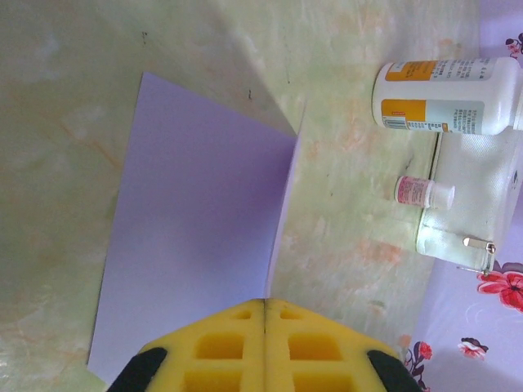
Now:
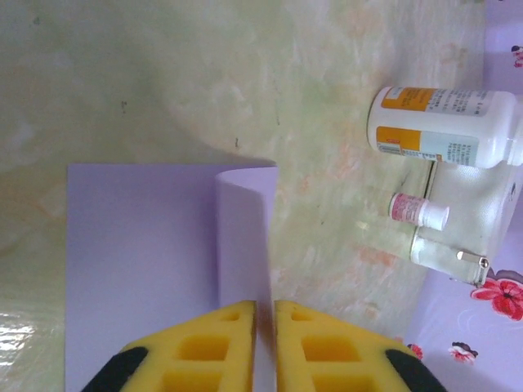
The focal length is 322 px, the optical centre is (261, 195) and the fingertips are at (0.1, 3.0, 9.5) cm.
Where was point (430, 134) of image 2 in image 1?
[435, 102]
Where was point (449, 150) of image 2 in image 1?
[455, 117]
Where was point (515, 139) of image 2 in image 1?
[519, 103]
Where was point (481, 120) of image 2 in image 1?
[486, 84]
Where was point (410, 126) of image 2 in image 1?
[415, 96]
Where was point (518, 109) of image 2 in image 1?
[520, 73]
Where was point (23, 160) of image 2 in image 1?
[50, 74]
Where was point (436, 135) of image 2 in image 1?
[442, 102]
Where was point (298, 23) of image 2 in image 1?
out of view
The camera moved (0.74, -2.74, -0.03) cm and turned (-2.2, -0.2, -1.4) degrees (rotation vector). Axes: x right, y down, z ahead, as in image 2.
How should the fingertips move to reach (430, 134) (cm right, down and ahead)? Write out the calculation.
Match in image 1: (435, 102)
Lens distortion: small
Corrected for the turn = (435, 102) rotated by (2.2, 0.2, 1.4) degrees = (441, 93)
Shift in y = 93 − 134 = -41 px
Pixels from centre = 93 − 195 = -102 px
Depth = (focal length × move down − pixels from centre × move ahead) ÷ shift = (322 × (-2.74) − (-102) × (-0.03)) ÷ (-41) = (-882.28 − 3.06) ÷ (-41) = -885.34 ÷ (-41) = 21.6 cm
Right of the camera = (x − centre x) × depth ÷ focal length = (430 − 261) × 21.6 ÷ 322 = 11.3 cm
Down from the camera = (y − centre y) × depth ÷ focal length = (134 − 195) × 21.6 ÷ 322 = -4.1 cm
Offset = (right, down, depth) − fingertips = (11.3, -4.1, 21.6) − (0.1, 3.0, 9.5) = (11.2, -7.1, 12.1) cm
Between the fingers? no
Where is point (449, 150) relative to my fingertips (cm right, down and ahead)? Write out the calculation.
Match in image 1: (455, 117)
Lens distortion: small
Corrected for the turn = (455, 117) rotated by (2.2, 0.2, 1.4) degrees = (460, 108)
Shift in y = 108 − 150 = -42 px
Pixels from centre = 108 − 195 = -87 px
Depth = (focal length × move down − pixels from centre × move ahead) ÷ shift = (322 × (-2.74) − (-87) × (-0.03)) ÷ (-42) = (-882.28 − 2.61) ÷ (-42) = -884.89 ÷ (-42) = 21.1 cm
Right of the camera ≈ 12.5 cm
Down from the camera ≈ -3.0 cm
Offset = (right, down, depth) − fingertips = (12.5, -3.0, 21.1) − (0.1, 3.0, 9.5) = (12.4, -6.0, 11.6) cm
Between the fingers? no
